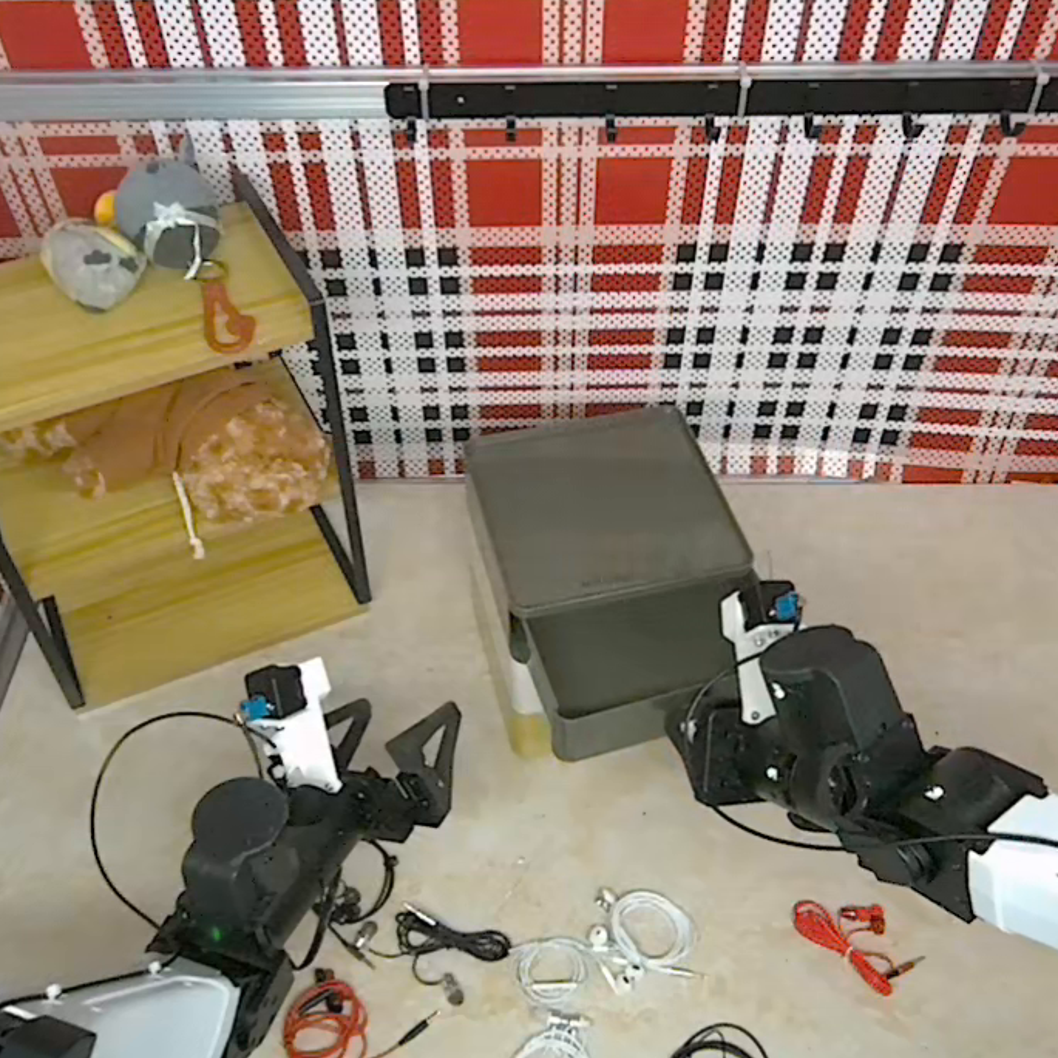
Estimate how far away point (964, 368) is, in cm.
118.4
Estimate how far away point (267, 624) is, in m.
1.119
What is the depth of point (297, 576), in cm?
115.1
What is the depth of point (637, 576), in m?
0.883
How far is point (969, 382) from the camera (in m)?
1.191
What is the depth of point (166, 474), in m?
0.947
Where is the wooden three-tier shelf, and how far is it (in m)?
(158, 482), 0.955 m
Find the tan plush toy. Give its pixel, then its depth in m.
(230, 450), 0.898 m
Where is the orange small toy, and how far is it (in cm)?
(226, 328), 87.4 cm
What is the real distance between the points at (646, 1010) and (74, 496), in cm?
61.1
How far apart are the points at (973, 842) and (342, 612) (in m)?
0.705
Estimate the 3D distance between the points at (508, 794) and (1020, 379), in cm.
69.2
